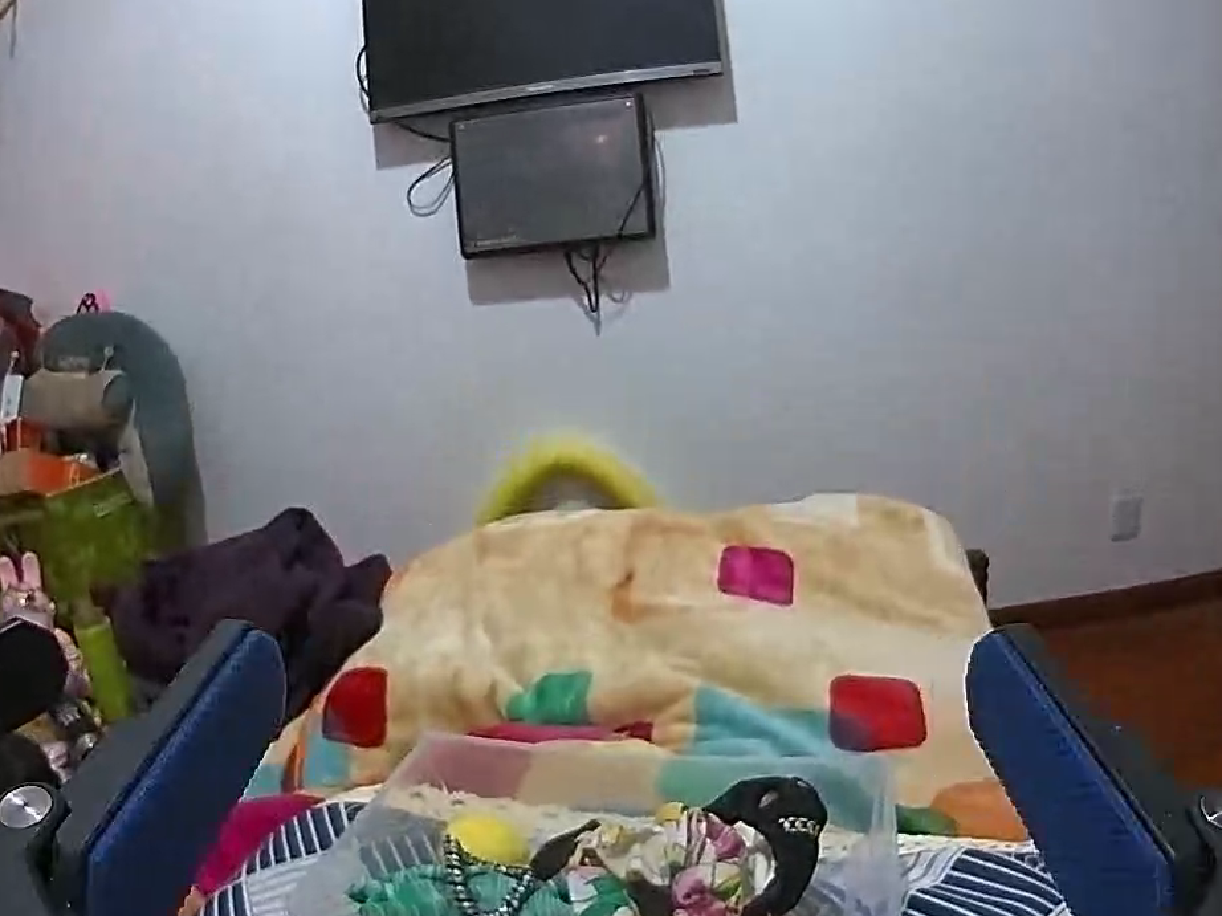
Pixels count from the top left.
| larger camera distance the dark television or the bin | dark television |
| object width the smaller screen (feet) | 1.2 |
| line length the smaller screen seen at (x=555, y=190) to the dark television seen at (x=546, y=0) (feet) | 1.3 |
